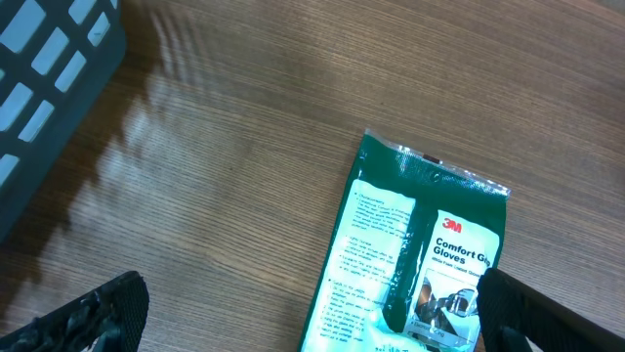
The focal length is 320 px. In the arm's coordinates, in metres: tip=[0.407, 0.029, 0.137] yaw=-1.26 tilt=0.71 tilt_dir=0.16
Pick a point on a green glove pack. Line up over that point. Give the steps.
Green glove pack: pixel (420, 264)
Going straight down, the gripper lands at: (286, 268)
Error right in the picture ≈ 0.099 m
Error up in the picture ≈ 0.004 m
Picture right, in the arm's axes = (cos(yaw), sin(yaw)) = (cos(-1.26), sin(-1.26)) = (0.306, -0.952)
Picture up, in the arm's axes = (-sin(yaw), cos(yaw)) = (0.952, 0.306)
Move = error right × picture right + error up × picture up = 0.099 × (0.306, -0.952) + 0.004 × (0.952, 0.306) = (0.034, -0.093) m
Goal = tip + move = (0.407, 0.029) + (0.034, -0.093) = (0.441, -0.064) m
Length of the move = √(0.034² + (-0.093)²) = 0.099 m
Already lined up (within 0.02 m)? 0.099 ≥ 0.02, so no
